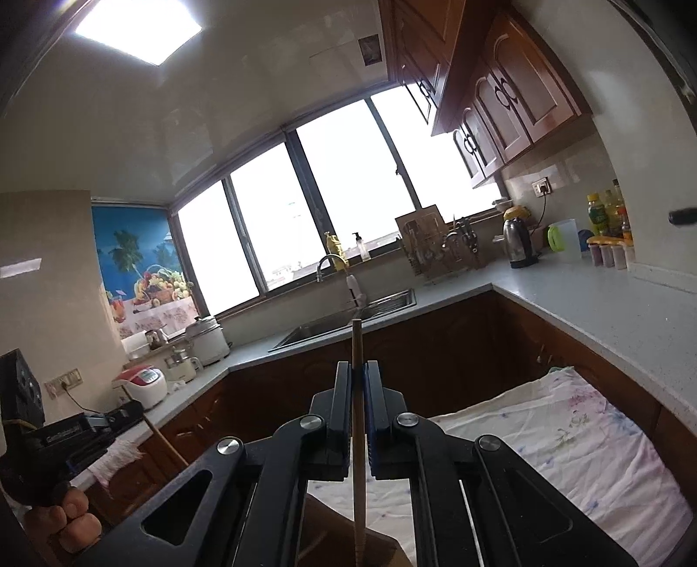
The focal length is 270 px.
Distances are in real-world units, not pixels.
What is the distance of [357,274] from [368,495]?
1.497 meters

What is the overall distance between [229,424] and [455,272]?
1.528 meters

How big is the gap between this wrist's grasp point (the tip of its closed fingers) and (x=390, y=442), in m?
0.055

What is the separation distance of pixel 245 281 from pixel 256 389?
1029mm

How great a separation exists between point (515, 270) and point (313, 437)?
1249mm

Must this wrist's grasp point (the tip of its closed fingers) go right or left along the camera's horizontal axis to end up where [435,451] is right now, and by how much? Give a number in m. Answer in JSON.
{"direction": "right", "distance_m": 0.022}

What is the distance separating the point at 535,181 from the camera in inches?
46.41

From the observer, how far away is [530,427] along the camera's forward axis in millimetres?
324

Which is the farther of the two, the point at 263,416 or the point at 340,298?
the point at 340,298

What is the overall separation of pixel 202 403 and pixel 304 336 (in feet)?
2.389

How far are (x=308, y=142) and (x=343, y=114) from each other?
0.355 metres

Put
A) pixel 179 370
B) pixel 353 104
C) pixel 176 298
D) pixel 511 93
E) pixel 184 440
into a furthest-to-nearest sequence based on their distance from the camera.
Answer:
pixel 176 298
pixel 353 104
pixel 179 370
pixel 184 440
pixel 511 93

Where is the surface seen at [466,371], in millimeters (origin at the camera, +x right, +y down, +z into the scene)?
(534, 347, 1159)

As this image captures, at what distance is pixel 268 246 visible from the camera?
79.38 inches

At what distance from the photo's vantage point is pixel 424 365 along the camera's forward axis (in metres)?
1.189

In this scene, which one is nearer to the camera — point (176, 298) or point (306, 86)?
point (306, 86)

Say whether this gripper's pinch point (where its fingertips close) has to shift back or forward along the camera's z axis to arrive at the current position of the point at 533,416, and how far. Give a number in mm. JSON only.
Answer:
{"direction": "forward", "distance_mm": 211}

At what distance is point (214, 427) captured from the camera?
1117mm

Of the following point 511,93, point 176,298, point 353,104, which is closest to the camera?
point 511,93

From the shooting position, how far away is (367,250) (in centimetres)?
180.1

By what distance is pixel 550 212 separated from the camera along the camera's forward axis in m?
1.138

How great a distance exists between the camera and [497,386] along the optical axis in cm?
114.4

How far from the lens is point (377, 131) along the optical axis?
1.705 m

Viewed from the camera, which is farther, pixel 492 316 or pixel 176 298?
pixel 176 298

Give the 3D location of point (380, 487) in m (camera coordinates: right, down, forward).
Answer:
(0.041, 0.299, 0.347)

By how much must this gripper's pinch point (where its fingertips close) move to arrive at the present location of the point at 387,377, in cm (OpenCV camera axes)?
(15.6, 33.6, 110.1)

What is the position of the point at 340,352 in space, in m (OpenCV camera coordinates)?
(-0.061, 0.253, 1.241)
